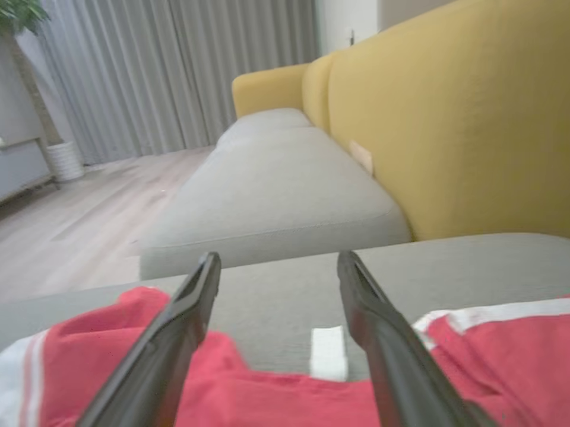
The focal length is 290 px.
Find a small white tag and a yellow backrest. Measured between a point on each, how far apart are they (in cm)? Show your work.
Small white tag: at (328, 363), depth ≈ 23.0 cm
Yellow backrest: at (489, 96), depth ≈ 39.6 cm
Gap across the image ≈ 39.1 cm
Depth gap = 39.6 - 23.0 = 16.6 cm
Total distance = sqrt(gap across the image^2 + depth gap^2) = sqrt(39.1^2 + 16.6^2) = 42.5 cm
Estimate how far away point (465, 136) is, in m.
0.43
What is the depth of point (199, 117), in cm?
346.6
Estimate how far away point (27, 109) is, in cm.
286.8
